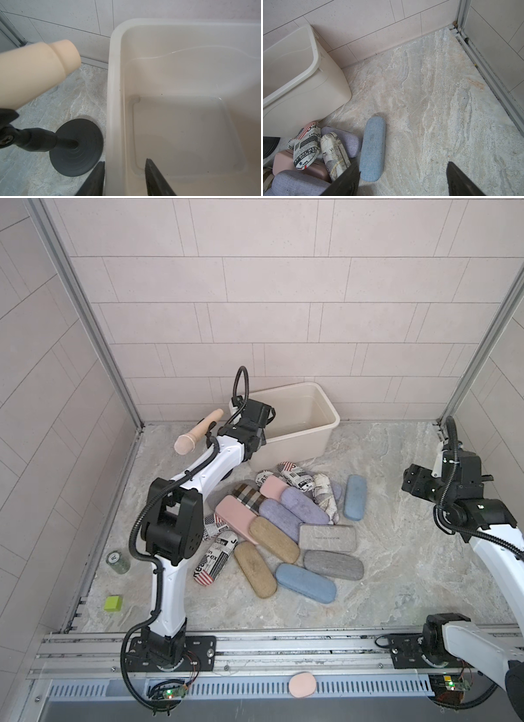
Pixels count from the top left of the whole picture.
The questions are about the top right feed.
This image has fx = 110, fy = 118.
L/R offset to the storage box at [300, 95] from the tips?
The off-center distance of the storage box at [300, 95] from the gripper centerline is 281 mm to the left.

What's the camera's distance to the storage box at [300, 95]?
The z-distance from the camera to the storage box at [300, 95] is 304 mm.

